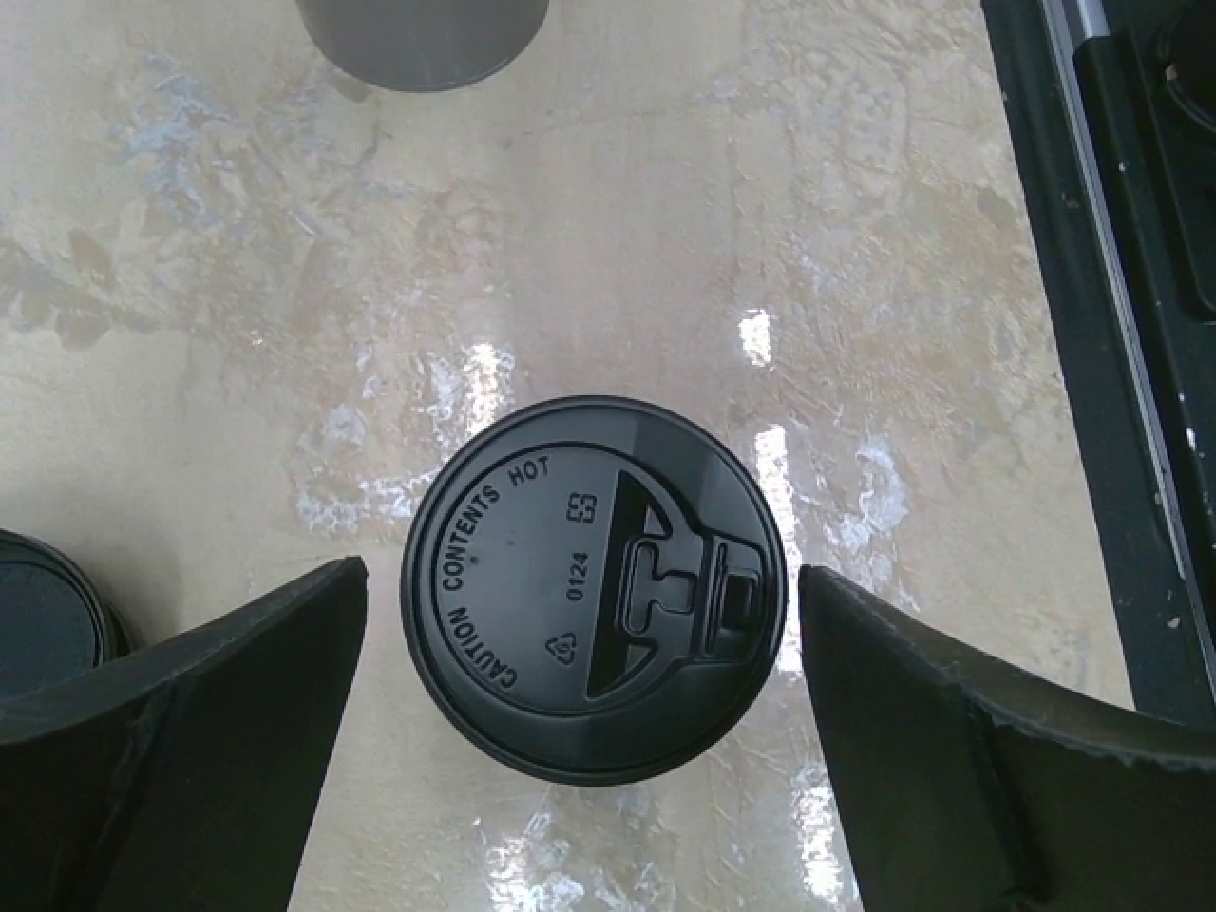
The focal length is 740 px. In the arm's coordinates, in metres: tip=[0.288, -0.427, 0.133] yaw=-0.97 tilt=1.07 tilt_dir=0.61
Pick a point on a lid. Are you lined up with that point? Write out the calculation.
Lid: pixel (593, 574)
Going straight down, the gripper lands at: (583, 588)
Error right in the picture ~ 0.002 m
Error up in the picture ~ 0.003 m
Picture right, in the arm's axes = (cos(yaw), sin(yaw)) = (cos(-0.97), sin(-0.97)) = (0.565, -0.825)
Picture up, in the arm's axes = (-sin(yaw), cos(yaw)) = (0.825, 0.565)
Move = error right * picture right + error up * picture up = 0.002 * (0.565, -0.825) + 0.003 * (0.825, 0.565) = (0.004, 0.000) m
Goal = tip + move = (0.288, -0.427) + (0.004, 0.000) = (0.292, -0.427) m
Distance to move = sqrt(0.004**2 + 0.000**2) = 0.004 m
Lined up (within 0.02 m)? 0.004 < 0.02, so yes
